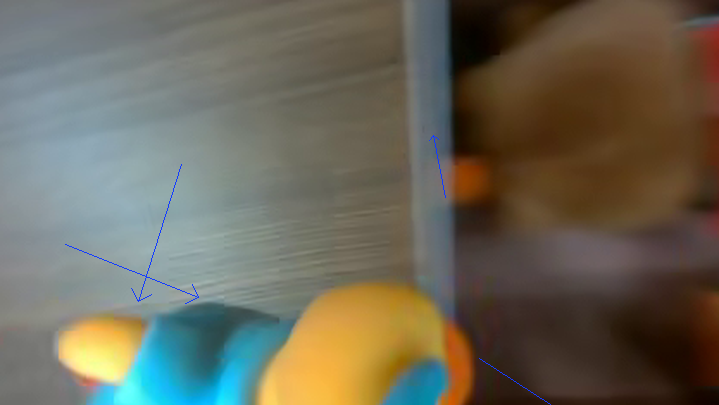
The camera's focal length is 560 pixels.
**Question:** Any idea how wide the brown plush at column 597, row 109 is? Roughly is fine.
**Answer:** 0.09 meters.

